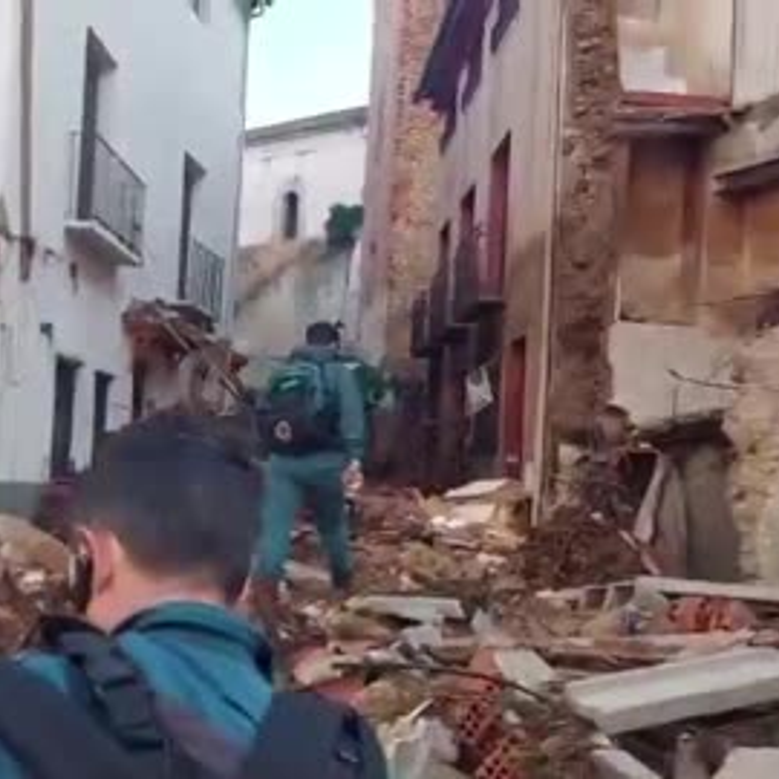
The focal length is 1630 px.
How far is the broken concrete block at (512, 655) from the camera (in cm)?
551.4
